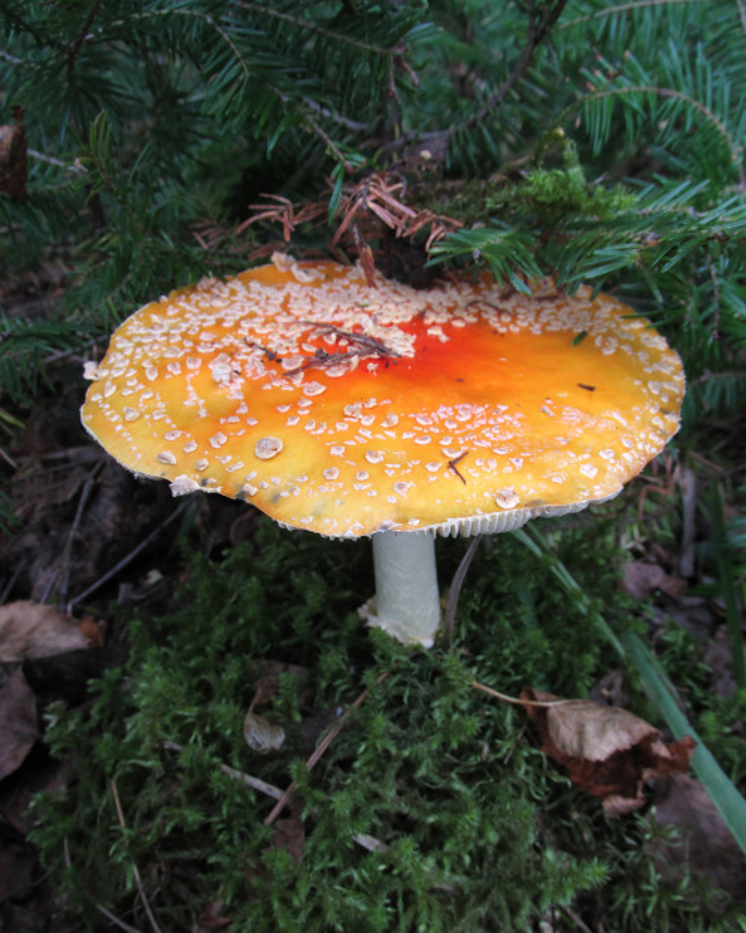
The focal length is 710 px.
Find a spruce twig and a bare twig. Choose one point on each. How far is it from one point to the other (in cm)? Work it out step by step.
Spruce twig: at (321, 750), depth ≈ 19.5 cm
Bare twig: at (279, 794), depth ≈ 19.1 cm
Gap in the image plane ≈ 1.5 cm
Depth gap = 19.5 - 19.1 = 0.4 cm
Straight-line distance = √(gap in the image plane² + depth gap²) = √(1.5² + 0.4²) = 1.6 cm
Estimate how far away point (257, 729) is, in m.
0.197
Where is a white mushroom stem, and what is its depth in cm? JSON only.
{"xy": [406, 587], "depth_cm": 20.1}
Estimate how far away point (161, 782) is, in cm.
19.8
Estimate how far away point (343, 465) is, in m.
0.141
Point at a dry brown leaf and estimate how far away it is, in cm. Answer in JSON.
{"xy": [606, 748], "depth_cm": 18.8}
